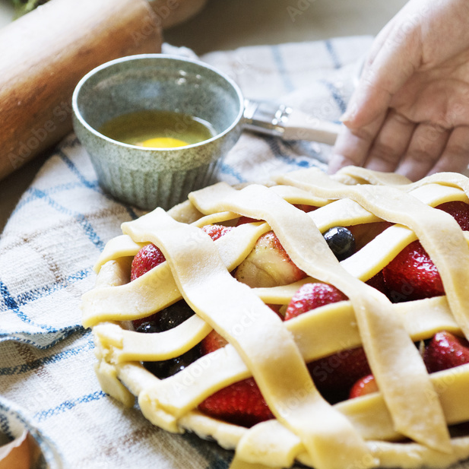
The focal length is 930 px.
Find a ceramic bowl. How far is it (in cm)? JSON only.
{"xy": [156, 93], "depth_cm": 60.1}
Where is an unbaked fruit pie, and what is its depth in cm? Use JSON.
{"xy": [341, 323], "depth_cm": 40.4}
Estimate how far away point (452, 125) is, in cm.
60.1
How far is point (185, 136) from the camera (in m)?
0.589
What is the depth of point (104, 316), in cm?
42.7
